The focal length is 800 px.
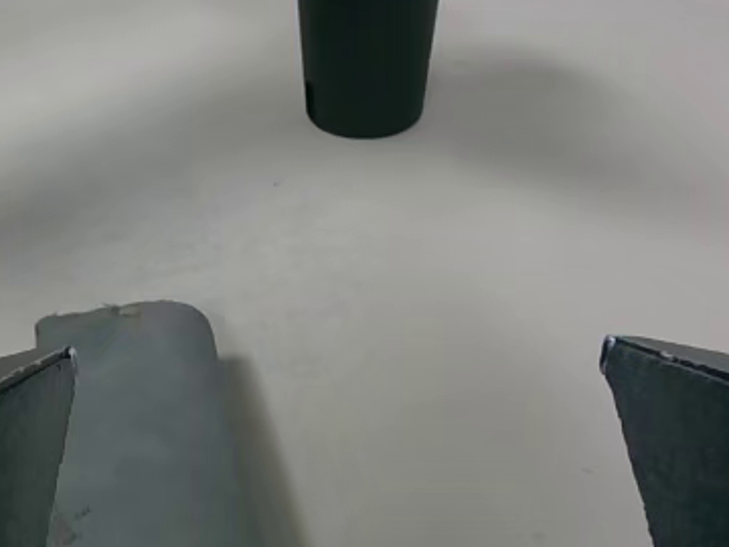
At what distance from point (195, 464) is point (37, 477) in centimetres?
11.9

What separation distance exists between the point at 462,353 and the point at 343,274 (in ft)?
0.188

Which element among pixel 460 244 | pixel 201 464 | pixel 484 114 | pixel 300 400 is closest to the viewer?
pixel 201 464

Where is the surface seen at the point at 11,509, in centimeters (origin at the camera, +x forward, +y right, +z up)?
(7.6, -3.6, -2.4)

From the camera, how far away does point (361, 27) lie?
344mm

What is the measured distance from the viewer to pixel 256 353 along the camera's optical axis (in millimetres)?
268

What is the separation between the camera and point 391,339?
27.6 centimetres

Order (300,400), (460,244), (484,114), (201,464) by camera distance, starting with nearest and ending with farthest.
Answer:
(201,464)
(300,400)
(460,244)
(484,114)

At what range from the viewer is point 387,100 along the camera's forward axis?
371mm

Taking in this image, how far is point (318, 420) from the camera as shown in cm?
24.5

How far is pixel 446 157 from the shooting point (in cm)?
37.3

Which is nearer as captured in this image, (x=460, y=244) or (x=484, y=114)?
(x=460, y=244)

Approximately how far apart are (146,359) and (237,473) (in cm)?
4.8

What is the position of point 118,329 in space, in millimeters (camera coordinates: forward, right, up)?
(239, -76, -17)

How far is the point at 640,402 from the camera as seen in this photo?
101 millimetres

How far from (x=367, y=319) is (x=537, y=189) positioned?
0.379 ft

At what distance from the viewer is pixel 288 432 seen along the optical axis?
0.240m

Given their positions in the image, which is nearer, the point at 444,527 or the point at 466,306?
the point at 444,527

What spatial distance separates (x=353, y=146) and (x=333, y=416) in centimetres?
16.6

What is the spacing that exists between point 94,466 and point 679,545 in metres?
0.149

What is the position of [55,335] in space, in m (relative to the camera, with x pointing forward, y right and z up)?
(0.238, -0.096, -0.019)

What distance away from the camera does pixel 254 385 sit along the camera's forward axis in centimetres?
25.5

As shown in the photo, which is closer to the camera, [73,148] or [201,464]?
[201,464]
